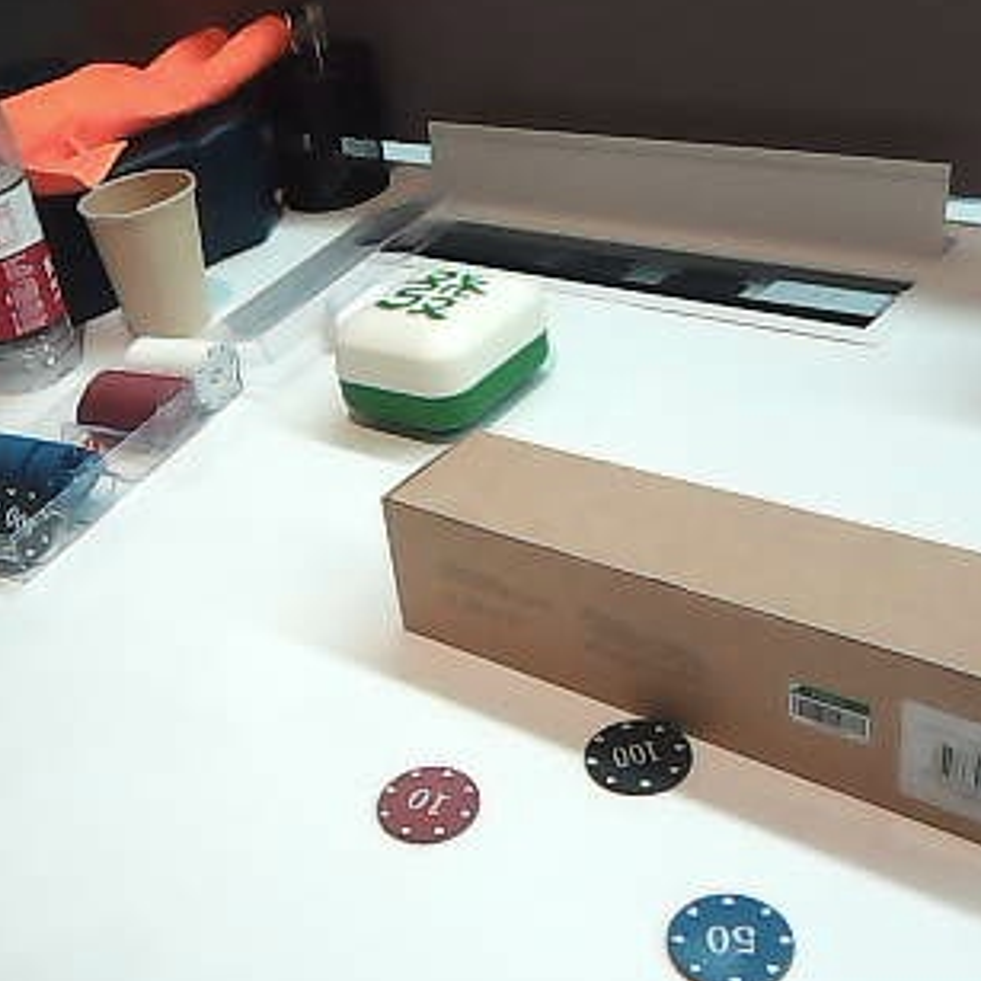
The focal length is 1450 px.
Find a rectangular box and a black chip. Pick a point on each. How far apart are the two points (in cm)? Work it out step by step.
Rectangular box: pixel (790, 615), depth ≈ 48.6 cm
Black chip: pixel (637, 758), depth ≈ 53.6 cm
Offset across the image ≈ 6.8 cm
Depth offset = 53.6 − 48.6 = 5.0 cm
Straight-line distance = √(offset across the image² + depth offset²) = √(6.8² + 5.0²) = 8.4 cm
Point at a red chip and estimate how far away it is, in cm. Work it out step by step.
Location: (429, 800)
Edges: (378, 806), (480, 806)
Size in pixels = 480 − 378 = 102 px
True size ≈ 3.8 cm
Distance from the camera = focal length × true size / size in pixels = 1450 × 3.8 / 102 = 54.0 cm
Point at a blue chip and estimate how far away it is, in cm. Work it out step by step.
Location: (726, 944)
Edges: (666, 944), (794, 944)
Size in pixels = 794 − 666 = 128 px
True size ≈ 3.9 cm
Distance from the camera = focal length × true size / size in pixels = 1450 × 3.9 / 128 = 44.2 cm
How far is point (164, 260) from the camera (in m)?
0.906
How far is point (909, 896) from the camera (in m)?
0.463
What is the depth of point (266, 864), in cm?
53.0
